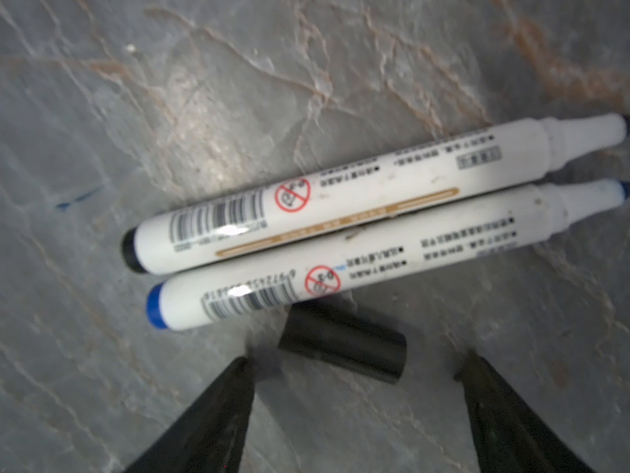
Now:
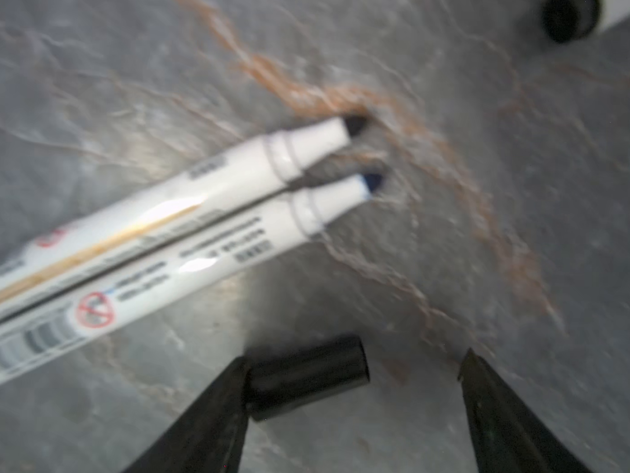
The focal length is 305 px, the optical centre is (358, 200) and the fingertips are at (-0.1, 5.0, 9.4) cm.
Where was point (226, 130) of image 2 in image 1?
[467, 96]
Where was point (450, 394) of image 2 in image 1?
[603, 406]
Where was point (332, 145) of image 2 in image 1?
[603, 143]
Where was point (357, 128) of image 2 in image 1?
out of view
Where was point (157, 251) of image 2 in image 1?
[396, 220]
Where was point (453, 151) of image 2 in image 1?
out of view
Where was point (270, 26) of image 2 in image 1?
out of view
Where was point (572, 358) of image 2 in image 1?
out of view
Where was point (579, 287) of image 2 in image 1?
out of view
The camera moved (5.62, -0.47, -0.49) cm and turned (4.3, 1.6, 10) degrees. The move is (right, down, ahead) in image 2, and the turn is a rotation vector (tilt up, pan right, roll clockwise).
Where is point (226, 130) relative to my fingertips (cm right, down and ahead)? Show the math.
Match in image 1: (467, 96)
Lens distortion: small
With the camera's turn undone = (467, 96) rotated by (-4.3, -1.6, -10) degrees = (438, 106)
Parallax in x = 438 - 226 = 212 px
Pixels from centre = 438 - 358 = 80 px
Depth = (focal length * move right - pixels from centre * move ahead) / parallax = (305 * 5.62 - 80 * (-0.49)) / 212 = (1714.1 - (-39.2)) / 212 = 1753.3 / 212 = 8.3 cm
Right of the camera = (x - centre x) * depth / focal length = (226 - 358) * 8.3 / 305 = -3.6 cm
Down from the camera = (y - centre y) * depth / focal length = (130 - 200) * 8.3 / 305 = -1.9 cm
From the fingertips = (right, down, depth) - fingertips = (-3.6, -1.9, 8.3) - (-0.1, 5.0, 9.4) = (-3.5, -6.9, -1.1) cm
Between the fingers? no
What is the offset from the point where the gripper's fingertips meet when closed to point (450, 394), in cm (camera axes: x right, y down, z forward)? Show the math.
Match in image 1: (603, 406)
Lens distortion: small
With the camera's turn undone = (603, 406) rotated by (-4.3, -1.6, -10) degrees = (635, 388)
Parallax in x = 635 - 450 = 185 px
Pixels from centre = 635 - 358 = 277 px
Depth = (focal length * move right - pixels from centre * move ahead) / parallax = (305 * 5.62 - 277 * (-0.49)) / 185 = (1714.1 - (-135.73)) / 185 = 1849.83 / 185 = 10.0 cm
Right of the camera ≈ 3.0 cm
Down from the camera ≈ 6.0 cm
From the fingertips = (right, down, depth) - fingertips = (3.0, 6.0, 10.0) - (-0.1, 5.0, 9.4) = (3.1, 1.0, 0.6) cm
Between the fingers? maybe
